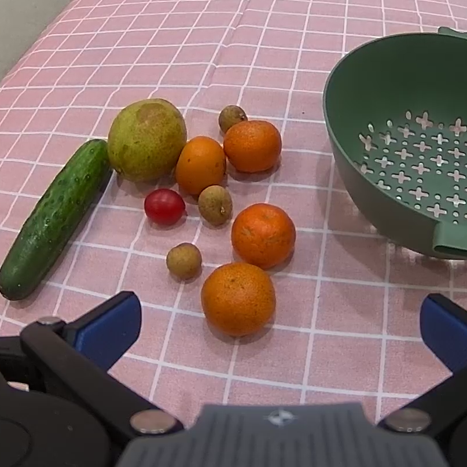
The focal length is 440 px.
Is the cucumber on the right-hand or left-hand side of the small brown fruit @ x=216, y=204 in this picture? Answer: left
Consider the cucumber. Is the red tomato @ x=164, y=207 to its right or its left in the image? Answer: right
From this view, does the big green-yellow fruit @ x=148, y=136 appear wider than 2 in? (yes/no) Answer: yes
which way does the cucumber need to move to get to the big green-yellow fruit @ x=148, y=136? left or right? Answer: right
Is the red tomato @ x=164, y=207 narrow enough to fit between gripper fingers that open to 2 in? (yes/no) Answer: yes
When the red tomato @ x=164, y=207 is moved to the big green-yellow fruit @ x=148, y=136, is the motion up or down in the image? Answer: up
